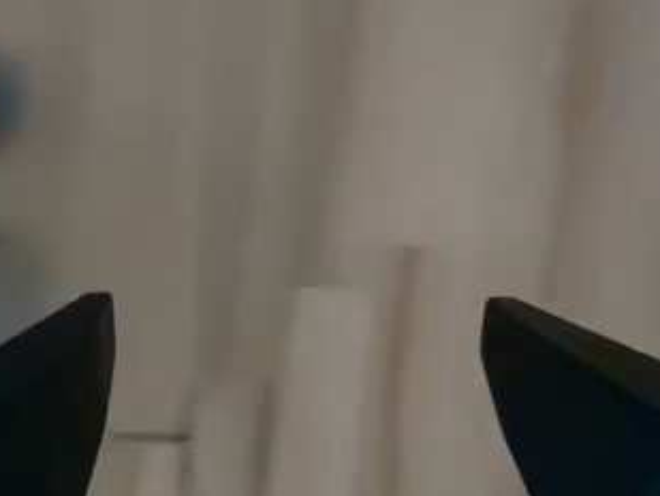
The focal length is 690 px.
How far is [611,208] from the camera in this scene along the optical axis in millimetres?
383

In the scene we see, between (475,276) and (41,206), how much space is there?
219 mm

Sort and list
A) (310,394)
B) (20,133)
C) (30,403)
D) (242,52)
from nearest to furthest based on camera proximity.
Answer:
(30,403), (20,133), (242,52), (310,394)

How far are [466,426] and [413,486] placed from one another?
4.3 cm

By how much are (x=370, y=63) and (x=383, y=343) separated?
14.3 cm

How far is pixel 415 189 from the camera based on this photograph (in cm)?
36.0

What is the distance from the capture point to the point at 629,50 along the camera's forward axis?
37.3 cm

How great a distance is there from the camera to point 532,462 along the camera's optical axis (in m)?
0.099

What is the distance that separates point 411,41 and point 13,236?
0.211 meters

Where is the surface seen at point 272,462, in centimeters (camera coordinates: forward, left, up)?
(36.4, 3.1, -11.1)

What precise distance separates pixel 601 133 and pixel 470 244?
0.297 ft

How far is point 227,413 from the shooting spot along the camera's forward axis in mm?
355

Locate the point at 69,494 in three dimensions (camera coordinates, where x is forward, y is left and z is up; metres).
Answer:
(0.083, 0.032, -0.030)

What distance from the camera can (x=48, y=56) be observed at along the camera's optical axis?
27.1 cm

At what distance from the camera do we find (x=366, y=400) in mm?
370

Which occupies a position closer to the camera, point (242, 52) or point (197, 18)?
point (197, 18)

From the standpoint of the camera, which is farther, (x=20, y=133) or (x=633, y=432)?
(x=20, y=133)

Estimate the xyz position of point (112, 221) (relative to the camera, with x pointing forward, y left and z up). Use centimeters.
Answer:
(28.6, 9.3, 1.1)

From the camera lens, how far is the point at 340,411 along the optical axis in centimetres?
36.8

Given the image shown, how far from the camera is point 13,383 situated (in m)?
0.070

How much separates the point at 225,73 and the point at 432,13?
109mm

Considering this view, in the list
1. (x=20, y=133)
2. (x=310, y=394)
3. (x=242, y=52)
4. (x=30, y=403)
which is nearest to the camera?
(x=30, y=403)

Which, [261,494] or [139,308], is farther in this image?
[261,494]
